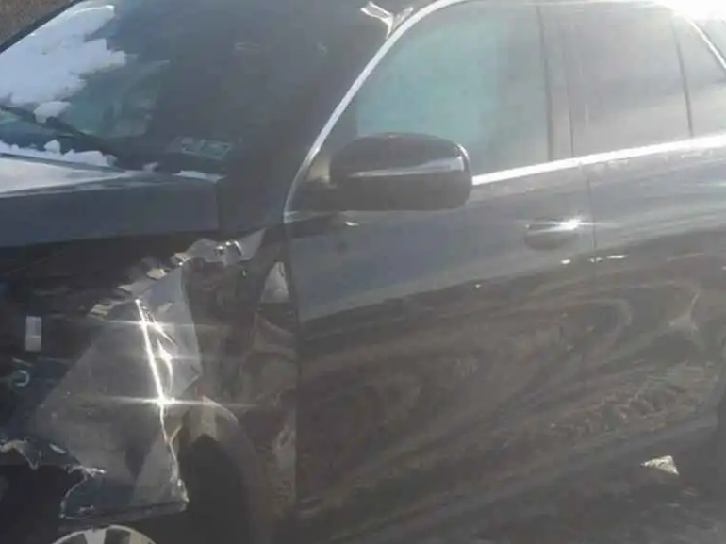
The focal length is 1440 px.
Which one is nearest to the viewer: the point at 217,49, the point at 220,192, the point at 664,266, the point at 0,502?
the point at 0,502

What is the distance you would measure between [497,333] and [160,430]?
4.52ft

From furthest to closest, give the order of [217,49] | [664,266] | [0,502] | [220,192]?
[664,266] → [217,49] → [220,192] → [0,502]

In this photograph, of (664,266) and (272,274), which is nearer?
(272,274)

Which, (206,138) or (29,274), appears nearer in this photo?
(29,274)

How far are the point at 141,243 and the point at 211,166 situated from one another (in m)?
0.37

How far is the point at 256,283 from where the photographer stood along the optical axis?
3.48 metres

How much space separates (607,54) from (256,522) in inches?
87.0

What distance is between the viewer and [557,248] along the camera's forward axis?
4436mm

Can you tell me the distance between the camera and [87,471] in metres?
2.92

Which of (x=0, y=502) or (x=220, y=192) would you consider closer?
(x=0, y=502)

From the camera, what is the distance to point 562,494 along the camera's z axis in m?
4.71

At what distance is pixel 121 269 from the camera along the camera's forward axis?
328cm

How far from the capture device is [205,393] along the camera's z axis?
130 inches

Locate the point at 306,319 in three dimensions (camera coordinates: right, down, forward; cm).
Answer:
(-14, 12, 359)

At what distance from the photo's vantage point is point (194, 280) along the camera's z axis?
332 cm

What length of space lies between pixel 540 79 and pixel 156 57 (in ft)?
3.95

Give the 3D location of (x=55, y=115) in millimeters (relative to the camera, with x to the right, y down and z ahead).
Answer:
(-890, -456, 4134)

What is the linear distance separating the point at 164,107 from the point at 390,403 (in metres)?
1.02

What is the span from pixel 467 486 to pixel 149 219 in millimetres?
1435

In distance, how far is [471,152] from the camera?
4.26m

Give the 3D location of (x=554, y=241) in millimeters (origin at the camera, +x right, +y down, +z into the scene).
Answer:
(563, -87, 4424)

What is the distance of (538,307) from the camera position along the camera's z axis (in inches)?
172
